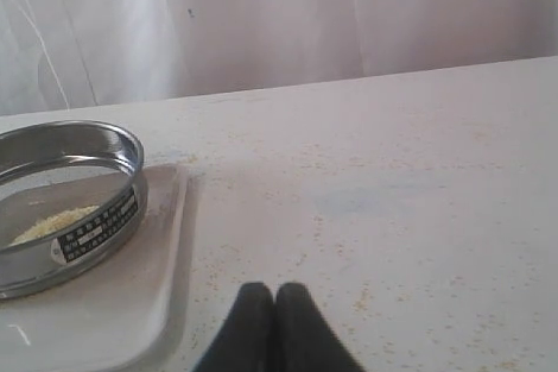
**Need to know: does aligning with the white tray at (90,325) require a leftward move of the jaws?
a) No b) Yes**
b) Yes

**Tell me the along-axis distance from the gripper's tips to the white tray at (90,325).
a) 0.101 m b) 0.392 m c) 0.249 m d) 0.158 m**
c) 0.249 m

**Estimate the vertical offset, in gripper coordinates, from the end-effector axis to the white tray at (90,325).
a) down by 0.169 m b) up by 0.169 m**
a) down by 0.169 m

